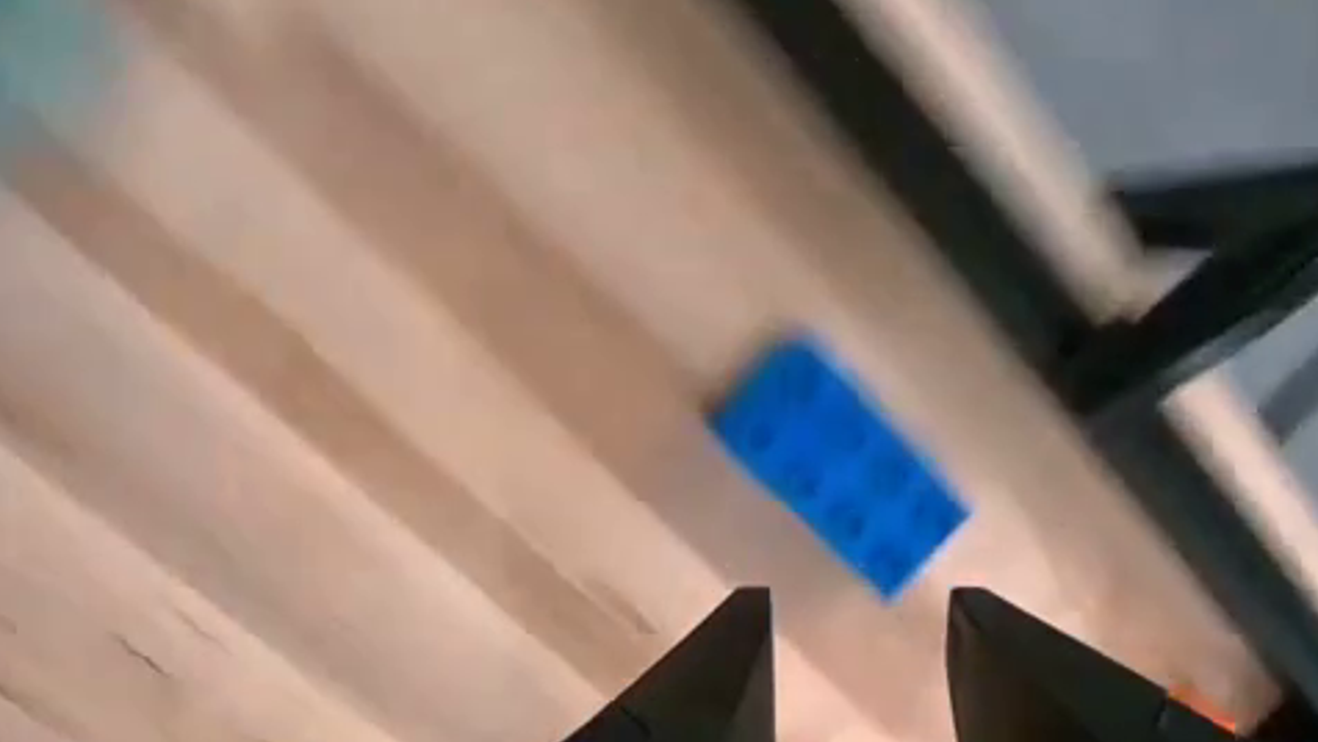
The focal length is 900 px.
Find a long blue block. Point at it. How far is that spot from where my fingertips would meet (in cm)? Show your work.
Where the fingertips would meet: at (875, 622), depth ≈ 10.9 cm
Long blue block: at (834, 466), depth ≈ 22.0 cm
Ahead = object depth - fingertip depth = 22.0 - 10.9 = 11.1 cm
Right of the fingertips ≈ 0.1 cm
Down from the fingertips ≈ -1.9 cm
Distance = √(ahead² + right² + down²) = √(11.1² + 0.1² + (-1.9)²) = 11.3 cm
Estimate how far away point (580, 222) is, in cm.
21.2
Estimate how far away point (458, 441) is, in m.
0.217
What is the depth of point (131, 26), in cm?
18.5
